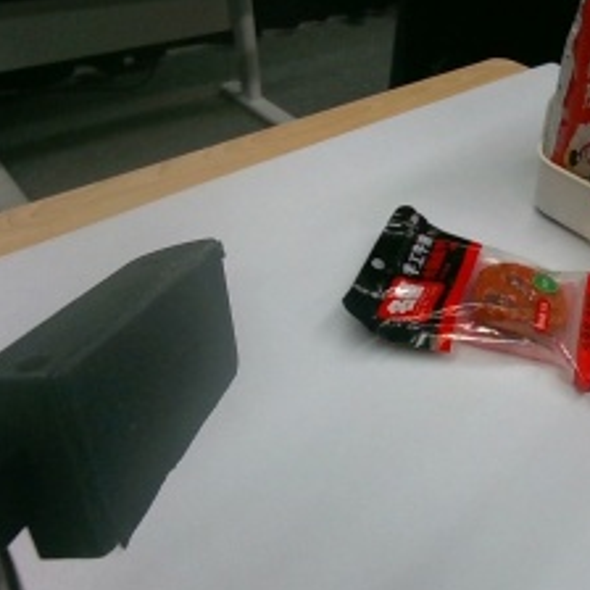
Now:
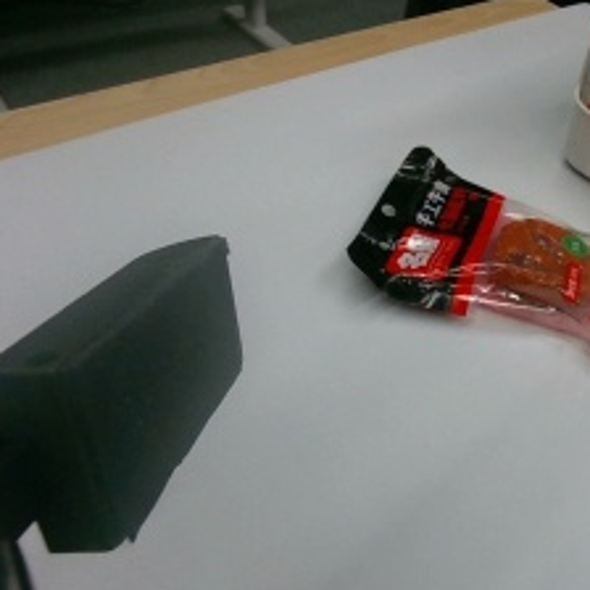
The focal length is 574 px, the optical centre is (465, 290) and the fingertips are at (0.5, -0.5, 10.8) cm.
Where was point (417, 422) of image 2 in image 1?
[410, 447]
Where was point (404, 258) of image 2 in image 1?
[393, 304]
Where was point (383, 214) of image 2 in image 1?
[373, 267]
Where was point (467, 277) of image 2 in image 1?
[449, 318]
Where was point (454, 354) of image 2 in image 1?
[440, 386]
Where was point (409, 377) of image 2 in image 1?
[402, 409]
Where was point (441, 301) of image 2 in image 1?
[428, 340]
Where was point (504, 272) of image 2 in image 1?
[481, 311]
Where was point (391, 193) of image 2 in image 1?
[379, 249]
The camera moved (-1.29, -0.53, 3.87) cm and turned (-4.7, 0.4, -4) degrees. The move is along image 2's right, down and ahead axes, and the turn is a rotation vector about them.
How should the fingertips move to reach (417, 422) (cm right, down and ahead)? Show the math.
Match in image 1: (410, 447)
Lens distortion: small
Corrected for the turn = (410, 447) rotated by (4.7, -0.4, 4) degrees = (398, 393)
Shift in y = 393 − 422 = -29 px
Pixels from centre = 393 − 290 = 103 px
Depth = (focal length × move down − pixels from centre × move ahead) ÷ shift = (574 × (-0.53) − 103 × 3.87) ÷ (-29) = (-304.22 − 398.61) ÷ (-29) = -702.83 ÷ (-29) = 24.2 cm
Right of the camera = (x − centre x) × depth ÷ focal length = (417 − 465) × 24.2 ÷ 574 = -2.0 cm
Down from the camera = (y − centre y) × depth ÷ focal length = (422 − 290) × 24.2 ÷ 574 = 5.6 cm
From the fingertips = (right, down, depth) − fingertips = (-2.0, 5.6, 24.2) − (0.5, -0.5, 10.8) = (-2.5, 6.1, 13.4) cm
Between the fingers? no
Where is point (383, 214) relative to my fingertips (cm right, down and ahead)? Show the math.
Match in image 1: (373, 267)
Lens distortion: small, but there's too little parallax to triangulate reliably
Estimated depth ≈ 31.8 cm
Right of the camera = (x − centre x) × depth ÷ focal length = (383 − 465) × 31.8 ÷ 574 = -4.5 cm
Down from the camera = (y − centre y) × depth ÷ focal length = (214 − 290) × 31.8 ÷ 574 = -4.2 cm
From the fingertips = (right, down, depth) − fingertips = (-4.5, -4.2, 31.8) − (0.5, -0.5, 10.8) = (-5.0, -3.7, 21.0) cm
Between the fingers? no
